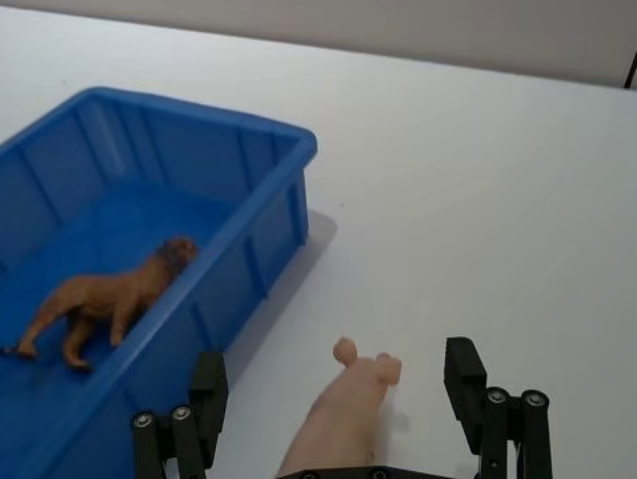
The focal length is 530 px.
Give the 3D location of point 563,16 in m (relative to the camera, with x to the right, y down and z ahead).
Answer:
(0.202, -0.184, 0.425)

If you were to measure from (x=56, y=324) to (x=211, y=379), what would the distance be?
179 millimetres

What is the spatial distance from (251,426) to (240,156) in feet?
0.520

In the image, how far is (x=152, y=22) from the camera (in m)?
0.600

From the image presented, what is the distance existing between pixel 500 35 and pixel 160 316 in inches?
15.50

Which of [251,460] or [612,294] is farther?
[612,294]

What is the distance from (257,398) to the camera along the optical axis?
26.0cm

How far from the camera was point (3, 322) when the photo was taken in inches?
11.86

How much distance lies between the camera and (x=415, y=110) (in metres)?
0.436

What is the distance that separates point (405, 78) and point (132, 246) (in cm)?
28.4

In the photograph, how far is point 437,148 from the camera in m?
0.396

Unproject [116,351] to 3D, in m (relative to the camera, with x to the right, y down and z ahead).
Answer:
(-0.077, 0.043, 0.200)

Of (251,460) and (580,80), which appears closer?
(251,460)

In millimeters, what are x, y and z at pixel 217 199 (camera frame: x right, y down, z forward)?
(-69, -28, 361)

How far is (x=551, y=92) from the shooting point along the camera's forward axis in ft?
1.437

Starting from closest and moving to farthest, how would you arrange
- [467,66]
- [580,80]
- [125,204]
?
[125,204] → [580,80] → [467,66]

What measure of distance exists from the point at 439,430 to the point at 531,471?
111 mm

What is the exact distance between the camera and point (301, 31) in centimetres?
53.4

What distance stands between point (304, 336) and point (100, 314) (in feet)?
0.366

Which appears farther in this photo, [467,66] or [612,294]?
[467,66]

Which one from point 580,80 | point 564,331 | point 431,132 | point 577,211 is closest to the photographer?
point 564,331

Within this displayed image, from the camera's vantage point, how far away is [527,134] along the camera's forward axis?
401 mm

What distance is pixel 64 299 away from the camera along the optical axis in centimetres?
28.1
